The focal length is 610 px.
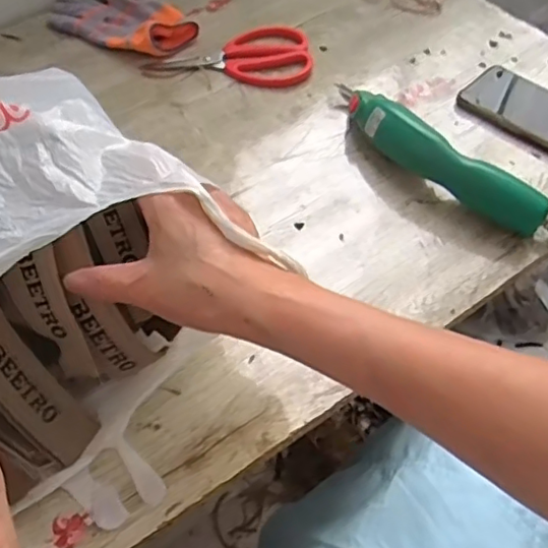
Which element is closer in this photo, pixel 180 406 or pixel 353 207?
pixel 180 406

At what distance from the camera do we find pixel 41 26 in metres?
0.730

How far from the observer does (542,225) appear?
54.3 cm

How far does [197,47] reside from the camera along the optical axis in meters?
0.717

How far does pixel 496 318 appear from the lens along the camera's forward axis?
3.657ft

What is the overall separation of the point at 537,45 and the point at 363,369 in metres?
0.588

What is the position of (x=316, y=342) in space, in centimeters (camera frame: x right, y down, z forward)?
(2.1, 3.3, 30.0)

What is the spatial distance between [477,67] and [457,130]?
0.387 feet

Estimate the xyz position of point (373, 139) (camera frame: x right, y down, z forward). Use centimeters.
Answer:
(9.5, -12.9, 59.2)

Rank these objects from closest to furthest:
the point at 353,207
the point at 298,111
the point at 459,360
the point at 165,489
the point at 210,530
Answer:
the point at 459,360
the point at 165,489
the point at 353,207
the point at 298,111
the point at 210,530

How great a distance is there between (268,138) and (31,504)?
40.0 cm

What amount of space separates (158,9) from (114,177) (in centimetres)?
44.9

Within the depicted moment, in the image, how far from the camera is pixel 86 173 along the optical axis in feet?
1.213

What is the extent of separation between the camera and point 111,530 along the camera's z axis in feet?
1.267

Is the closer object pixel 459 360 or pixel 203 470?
pixel 459 360

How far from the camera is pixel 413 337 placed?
0.961 feet

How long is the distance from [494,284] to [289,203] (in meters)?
0.191

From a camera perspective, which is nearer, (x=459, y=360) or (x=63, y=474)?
(x=459, y=360)

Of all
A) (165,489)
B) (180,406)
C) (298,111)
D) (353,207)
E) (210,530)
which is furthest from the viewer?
(210,530)

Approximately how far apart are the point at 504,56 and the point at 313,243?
365mm

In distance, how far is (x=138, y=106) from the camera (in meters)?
0.656

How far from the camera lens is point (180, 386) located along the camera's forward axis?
0.449m

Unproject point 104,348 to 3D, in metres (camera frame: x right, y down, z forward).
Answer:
(-0.110, 0.048, 0.392)
